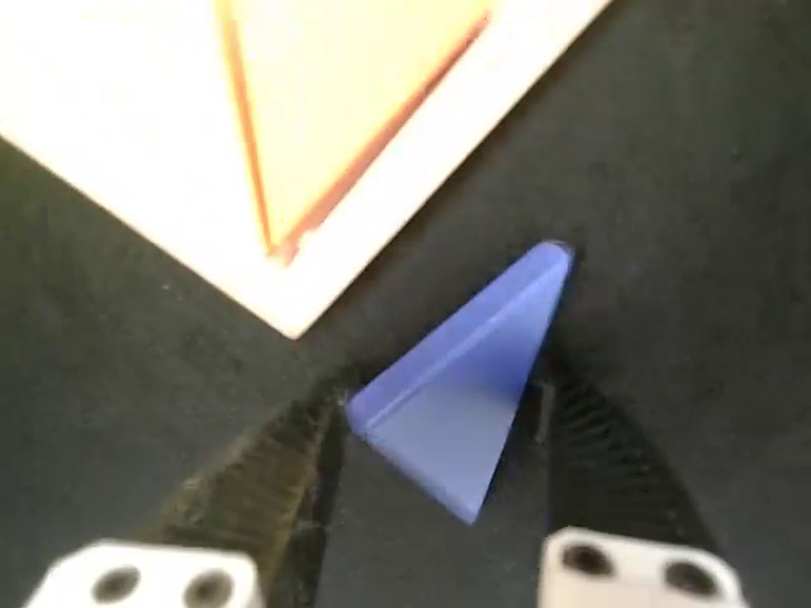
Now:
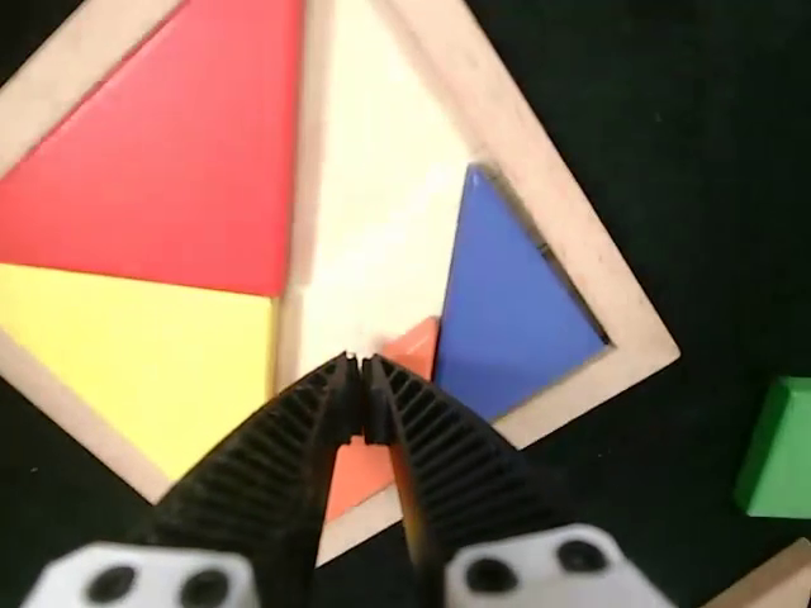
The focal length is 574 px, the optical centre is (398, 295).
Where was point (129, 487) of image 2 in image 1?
[93, 209]
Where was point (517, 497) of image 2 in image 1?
on the gripper
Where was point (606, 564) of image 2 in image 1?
on the gripper
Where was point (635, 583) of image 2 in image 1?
on the gripper
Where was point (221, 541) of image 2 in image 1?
on the gripper
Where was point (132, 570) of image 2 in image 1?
on the gripper
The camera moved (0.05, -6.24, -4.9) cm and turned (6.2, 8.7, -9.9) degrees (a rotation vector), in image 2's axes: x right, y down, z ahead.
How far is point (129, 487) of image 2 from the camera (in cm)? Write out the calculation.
Same point in image 1: (93, 209)
Lens distortion: small
Without the rotation = (93, 209) rotated by (-6.2, -8.7, 9.9) degrees = (-7, 203)
Shift in y = 203 - 487 = -284 px
Pixels from centre = 203 - 295 = -92 px
Depth = (focal length · move down - pixels from centre · move ahead) / shift = (574 · (-6.24) - (-92) · (-4.9)) / (-284) = (-3581.76 - 450.8) / (-284) = -4032.56 / (-284) = 14.2 cm
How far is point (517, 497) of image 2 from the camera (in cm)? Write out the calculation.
Same point in image 1: it moves with the camera, so can't triangulate
Depth ≈ 8.9 cm
